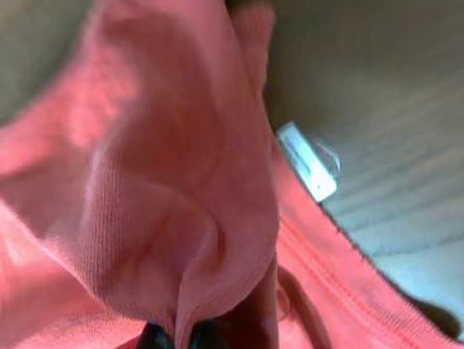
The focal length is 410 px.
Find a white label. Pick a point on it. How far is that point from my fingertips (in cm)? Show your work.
Where the fingertips would meet: at (178, 344), depth ≈ 9.5 cm
White label: at (310, 167), depth ≈ 17.0 cm
Forward = object depth − fingertip depth = 17.0 − 9.5 = 7.5 cm
Right of the fingertips ≈ 5.5 cm
Down from the fingertips ≈ -4.6 cm
Total distance = √(forward² + right² + down²) = √(7.5² + 5.5² + (-4.6)²) = 10.4 cm
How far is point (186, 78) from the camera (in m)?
0.158
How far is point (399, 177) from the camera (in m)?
0.162
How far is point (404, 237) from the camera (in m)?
0.167
